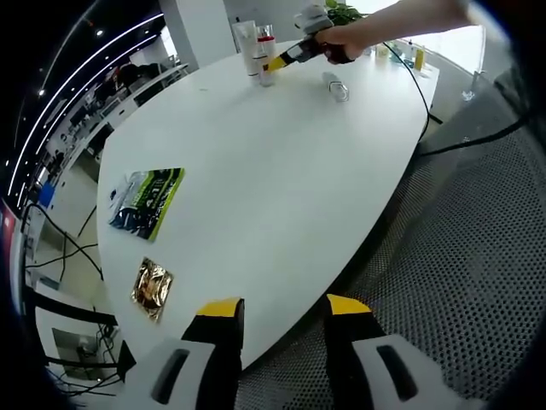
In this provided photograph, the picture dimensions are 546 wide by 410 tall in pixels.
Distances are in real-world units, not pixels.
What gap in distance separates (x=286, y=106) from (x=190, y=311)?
13.21 inches

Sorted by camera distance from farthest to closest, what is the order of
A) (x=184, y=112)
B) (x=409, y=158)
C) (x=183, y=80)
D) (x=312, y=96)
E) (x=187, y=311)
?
(x=183, y=80) > (x=184, y=112) > (x=312, y=96) > (x=409, y=158) > (x=187, y=311)

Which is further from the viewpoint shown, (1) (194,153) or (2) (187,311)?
(1) (194,153)

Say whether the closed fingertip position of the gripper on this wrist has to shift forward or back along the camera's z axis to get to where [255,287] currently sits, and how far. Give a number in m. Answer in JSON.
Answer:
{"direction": "forward", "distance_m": 0.022}

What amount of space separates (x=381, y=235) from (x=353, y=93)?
0.312 meters

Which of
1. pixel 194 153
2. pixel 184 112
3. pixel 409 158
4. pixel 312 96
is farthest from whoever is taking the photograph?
pixel 184 112

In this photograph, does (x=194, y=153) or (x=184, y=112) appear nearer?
(x=194, y=153)

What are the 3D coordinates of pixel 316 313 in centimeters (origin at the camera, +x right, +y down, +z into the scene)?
(2.9, 8.1, 13.3)

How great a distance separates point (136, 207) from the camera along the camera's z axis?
21.7cm

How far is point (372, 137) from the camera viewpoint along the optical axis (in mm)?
217

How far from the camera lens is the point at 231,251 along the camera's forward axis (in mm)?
166

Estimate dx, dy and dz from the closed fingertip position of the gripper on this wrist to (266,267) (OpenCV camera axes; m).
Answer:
(-0.010, -0.005, 0.030)

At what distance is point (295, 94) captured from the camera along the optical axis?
0.306 meters

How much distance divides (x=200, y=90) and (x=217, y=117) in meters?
0.285

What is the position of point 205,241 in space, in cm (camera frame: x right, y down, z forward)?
(-7.9, 2.6, 17.5)

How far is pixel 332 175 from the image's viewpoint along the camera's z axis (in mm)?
192

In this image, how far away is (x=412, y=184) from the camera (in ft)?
0.590

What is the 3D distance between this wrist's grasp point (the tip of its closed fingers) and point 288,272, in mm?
27

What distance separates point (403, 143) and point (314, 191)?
0.168 metres

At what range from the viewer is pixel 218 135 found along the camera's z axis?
264 mm

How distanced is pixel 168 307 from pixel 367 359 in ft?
0.603

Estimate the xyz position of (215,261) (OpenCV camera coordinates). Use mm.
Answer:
(-64, 44, 163)

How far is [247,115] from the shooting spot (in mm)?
282

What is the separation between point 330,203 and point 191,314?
0.176 meters

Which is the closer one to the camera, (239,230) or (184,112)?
(239,230)

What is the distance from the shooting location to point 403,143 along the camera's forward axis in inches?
8.13

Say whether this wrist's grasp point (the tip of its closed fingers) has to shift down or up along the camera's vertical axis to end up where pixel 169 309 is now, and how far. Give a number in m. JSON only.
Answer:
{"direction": "down", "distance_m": 0.046}
